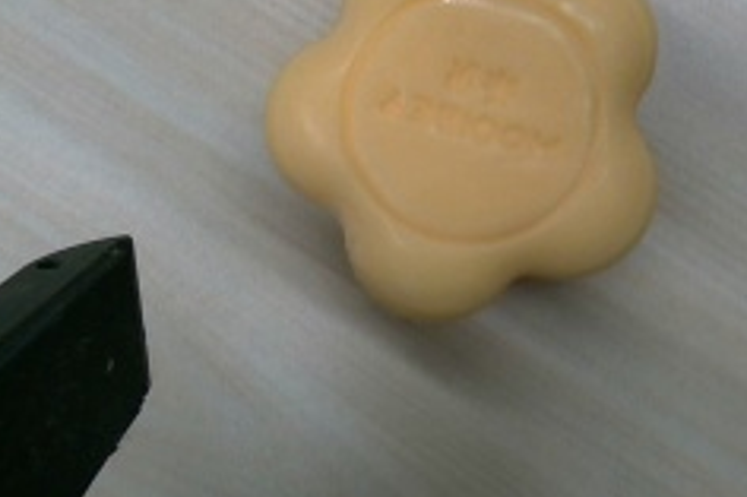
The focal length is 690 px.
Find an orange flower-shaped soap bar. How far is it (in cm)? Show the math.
Pixel: (454, 115)
Edges: (267, 118), (634, 118)
Span in the image = 634 - 267 = 367 px
Actual span ≈ 5.9 cm
Distance = focal length × actual span / span in the image = 690 × 5.9 / 367 = 11.1 cm
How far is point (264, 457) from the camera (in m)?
0.151
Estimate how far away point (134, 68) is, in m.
0.146
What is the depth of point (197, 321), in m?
0.149
